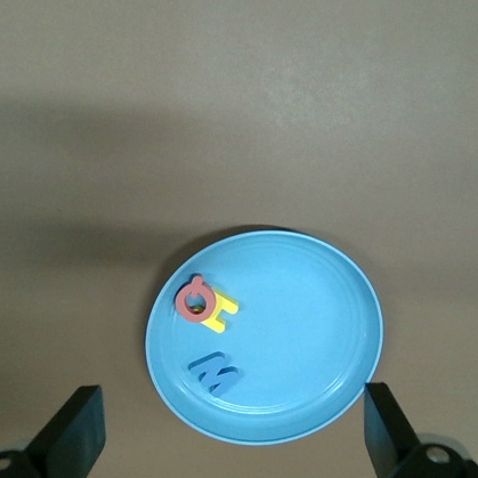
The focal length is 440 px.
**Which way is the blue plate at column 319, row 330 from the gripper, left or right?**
I'd say right.

